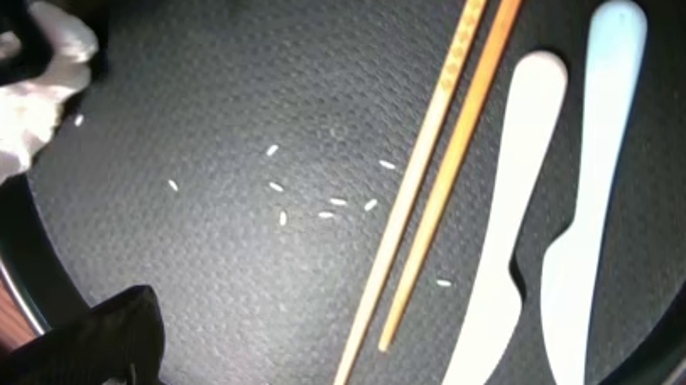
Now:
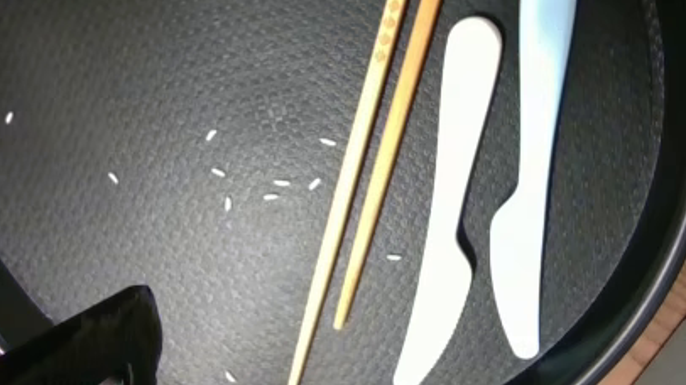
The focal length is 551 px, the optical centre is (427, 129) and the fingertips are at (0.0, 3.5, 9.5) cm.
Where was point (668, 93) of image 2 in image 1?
out of view
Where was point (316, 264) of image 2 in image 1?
[366, 284]
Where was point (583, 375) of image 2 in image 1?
out of view
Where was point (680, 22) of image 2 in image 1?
out of view
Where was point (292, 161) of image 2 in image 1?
[350, 181]
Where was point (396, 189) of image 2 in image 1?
[450, 216]
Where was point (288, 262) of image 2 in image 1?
[337, 280]
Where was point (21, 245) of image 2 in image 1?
[78, 244]
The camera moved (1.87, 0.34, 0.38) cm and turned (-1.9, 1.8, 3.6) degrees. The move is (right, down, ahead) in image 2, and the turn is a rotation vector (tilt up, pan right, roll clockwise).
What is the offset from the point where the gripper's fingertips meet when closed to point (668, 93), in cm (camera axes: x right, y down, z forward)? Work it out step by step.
Same point in image 1: out of view, so can't triangulate
Depth by eye ~ 22.2 cm
Right of the camera = (x - centre x) * depth / focal length = (668 - 427) * 22.2 / 551 = 9.7 cm
Down from the camera = (y - centre y) * depth / focal length = (93 - 129) * 22.2 / 551 = -1.5 cm
Offset = (right, down, depth) - fingertips = (9.7, -1.5, 22.2) - (0.0, 3.5, 9.5) = (9.7, -5.0, 12.7) cm
Would closing now pinch that exact spot? no
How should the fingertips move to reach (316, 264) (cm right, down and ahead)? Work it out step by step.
Same point in image 1: (366, 284)
Lens distortion: small
Without the rotation = (366, 284) rotated by (1.9, -1.8, -3.6) degrees = (358, 269)
Disparity in x = 358 - 316 = 42 px
Pixels from centre = 358 - 427 = -69 px
Depth = (focal length * move right - pixels from centre * move ahead) / disparity = (551 * 1.87 - (-69) * 0.38) / 42 = (1030.37 - (-26.22)) / 42 = 1056.59 / 42 = 25.2 cm
Right of the camera = (x - centre x) * depth / focal length = (316 - 427) * 25.2 / 551 = -5.1 cm
Down from the camera = (y - centre y) * depth / focal length = (264 - 129) * 25.2 / 551 = 6.2 cm
Offset = (right, down, depth) - fingertips = (-5.1, 6.2, 25.2) - (0.0, 3.5, 9.5) = (-5.1, 2.7, 15.7) cm
Would closing now pinch that exact spot? no
